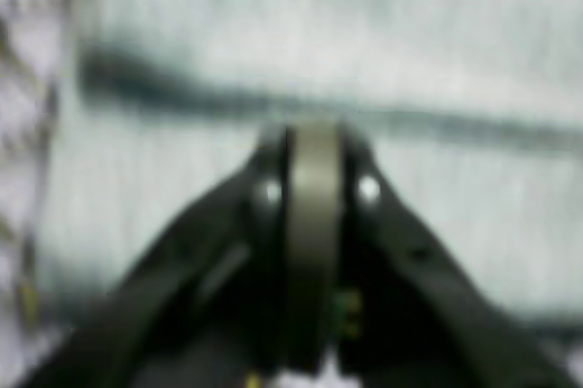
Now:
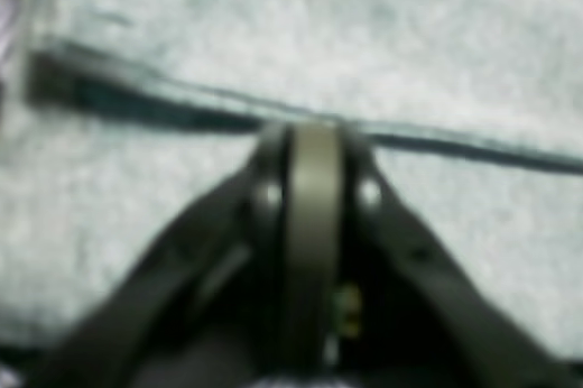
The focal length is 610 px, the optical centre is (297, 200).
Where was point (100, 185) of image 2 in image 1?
[142, 166]
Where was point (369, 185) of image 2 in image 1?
on the gripper
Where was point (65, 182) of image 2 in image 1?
[112, 160]
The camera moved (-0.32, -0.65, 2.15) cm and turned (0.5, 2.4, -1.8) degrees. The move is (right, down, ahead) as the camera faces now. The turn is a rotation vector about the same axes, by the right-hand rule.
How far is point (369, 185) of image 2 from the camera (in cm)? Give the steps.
In image 1: it moves with the camera, so can't triangulate
Depth by eye ≈ 9.8 cm
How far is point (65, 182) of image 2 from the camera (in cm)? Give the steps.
In image 1: (112, 160)
Lens distortion: small
Corrected for the turn = (112, 160) rotated by (-0.5, -2.4, 1.8) degrees = (85, 159)
Parallax in y = 159 − 182 = -23 px
Pixels from centre = 159 − 200 = -41 px
Depth = (focal length × move down − pixels from centre × move ahead) / parallax = (610 × (-0.65) − (-41) × 2.15) / (-23) = (-396.5 − (-88.15)) / (-23) = -308.35 / (-23) = 13.4 cm
